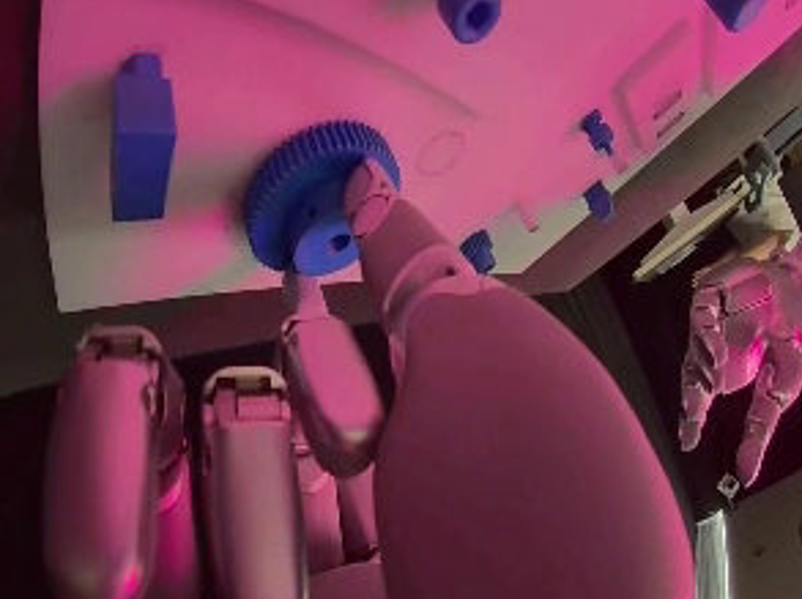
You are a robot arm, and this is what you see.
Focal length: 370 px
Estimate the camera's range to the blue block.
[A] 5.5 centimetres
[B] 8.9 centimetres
A
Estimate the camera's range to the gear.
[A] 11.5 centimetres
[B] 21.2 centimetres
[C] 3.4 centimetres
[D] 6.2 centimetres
A
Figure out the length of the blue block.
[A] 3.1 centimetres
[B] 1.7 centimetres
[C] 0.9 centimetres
A
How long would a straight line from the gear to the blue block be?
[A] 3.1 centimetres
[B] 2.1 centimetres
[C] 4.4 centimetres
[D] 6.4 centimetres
D
